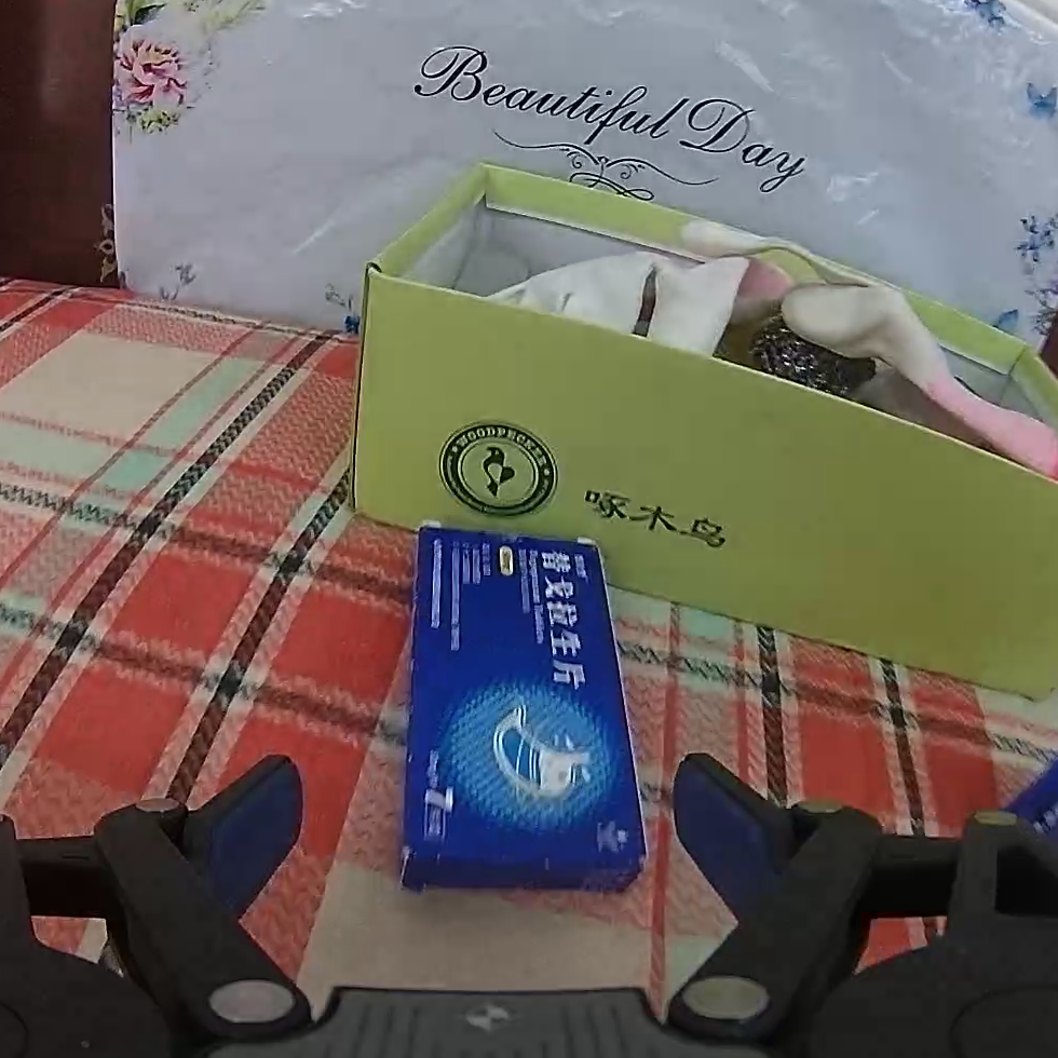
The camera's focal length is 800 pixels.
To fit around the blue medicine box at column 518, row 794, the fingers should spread 5.5 centimetres.
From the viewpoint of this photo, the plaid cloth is 22.9 centimetres away.
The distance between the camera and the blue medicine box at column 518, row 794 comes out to 18.0 centimetres.
